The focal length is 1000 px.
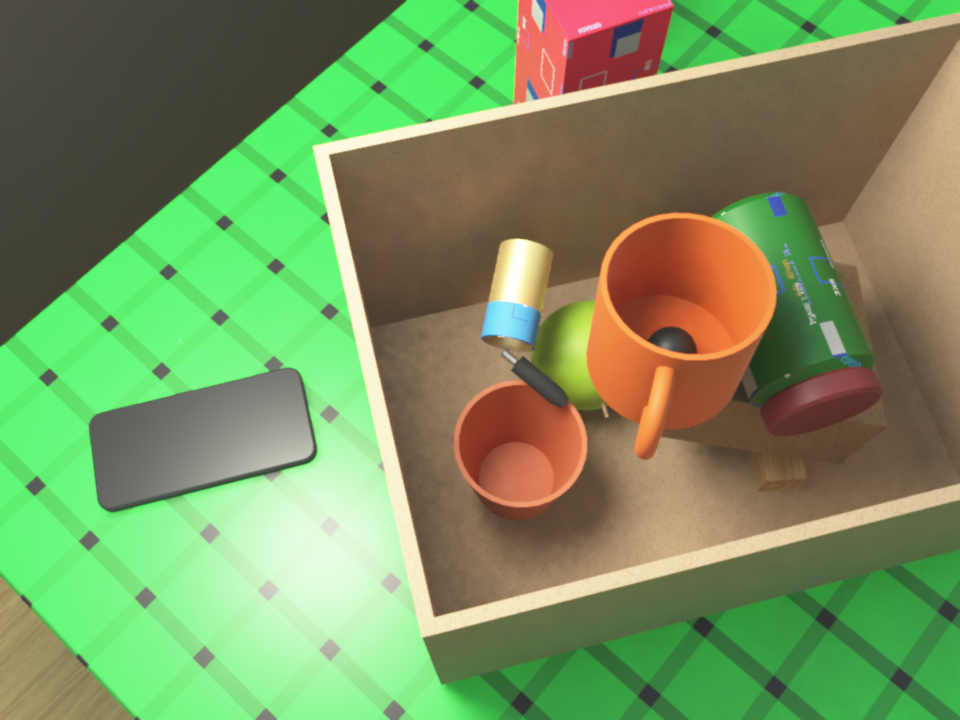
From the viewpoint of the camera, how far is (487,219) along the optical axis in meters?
0.63

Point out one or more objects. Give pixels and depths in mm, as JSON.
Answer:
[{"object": "phone", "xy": [201, 439], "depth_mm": 687}, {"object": "jar", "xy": [805, 326], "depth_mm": 539}]

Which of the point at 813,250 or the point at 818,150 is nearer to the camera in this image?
the point at 813,250

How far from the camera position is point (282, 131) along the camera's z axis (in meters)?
0.80

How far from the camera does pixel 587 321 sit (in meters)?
0.64

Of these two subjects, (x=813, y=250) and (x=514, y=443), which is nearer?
(x=813, y=250)

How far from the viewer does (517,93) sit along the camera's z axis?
0.71 m

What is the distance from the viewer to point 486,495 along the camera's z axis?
1.948 ft

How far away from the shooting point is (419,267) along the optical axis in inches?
26.05

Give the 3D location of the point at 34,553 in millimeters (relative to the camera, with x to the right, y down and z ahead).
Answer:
(-296, 129, 664)

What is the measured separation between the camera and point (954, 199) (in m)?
0.61

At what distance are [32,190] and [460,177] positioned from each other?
655 mm

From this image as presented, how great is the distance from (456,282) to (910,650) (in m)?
0.38

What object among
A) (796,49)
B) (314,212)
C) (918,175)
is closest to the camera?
(796,49)

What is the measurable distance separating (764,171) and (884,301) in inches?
5.89

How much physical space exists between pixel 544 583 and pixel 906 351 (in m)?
0.31

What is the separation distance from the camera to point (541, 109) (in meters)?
0.54

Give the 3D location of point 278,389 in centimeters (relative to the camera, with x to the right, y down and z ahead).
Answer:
(-14.1, 2.1, 70.1)
